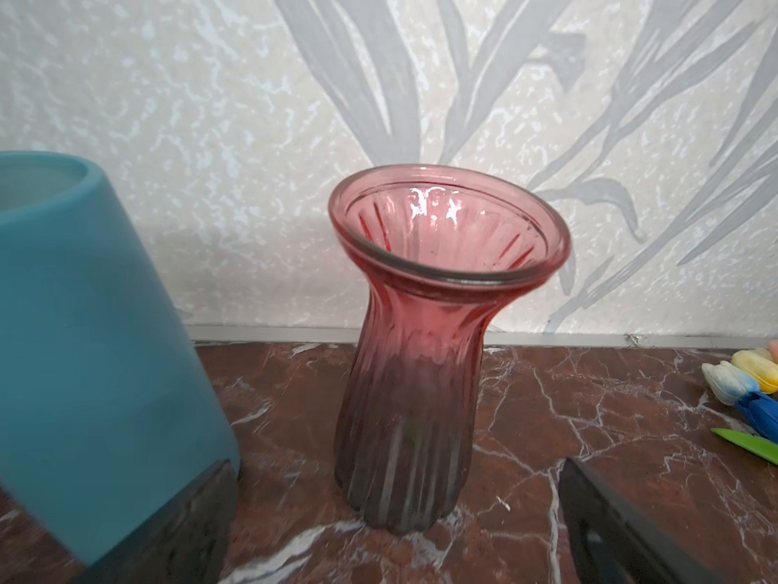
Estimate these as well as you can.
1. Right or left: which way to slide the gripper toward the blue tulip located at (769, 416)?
right
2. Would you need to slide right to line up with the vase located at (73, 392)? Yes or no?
No.
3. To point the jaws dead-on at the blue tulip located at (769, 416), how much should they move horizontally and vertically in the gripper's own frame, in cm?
It's 34.6 centimeters right and 14.6 centimeters down.
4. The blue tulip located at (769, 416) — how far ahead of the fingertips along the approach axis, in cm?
Around 15.8 centimeters forward.
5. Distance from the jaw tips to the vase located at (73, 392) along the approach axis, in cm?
3.6 centimeters more.
